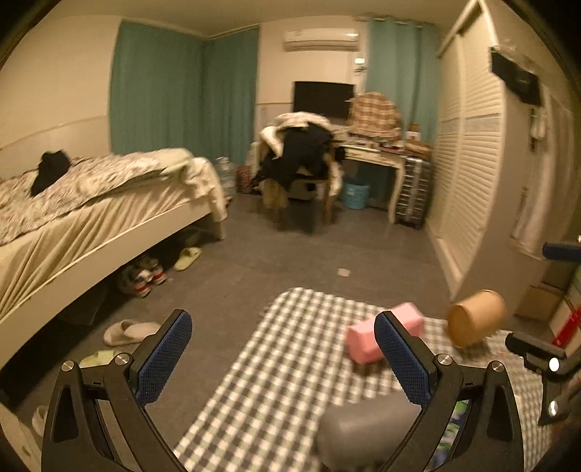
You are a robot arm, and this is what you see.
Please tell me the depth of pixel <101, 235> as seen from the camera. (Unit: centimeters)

About 72 cm

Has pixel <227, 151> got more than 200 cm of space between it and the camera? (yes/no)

Yes

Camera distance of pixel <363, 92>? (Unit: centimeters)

About 193 cm

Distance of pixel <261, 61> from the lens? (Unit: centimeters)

About 218 cm

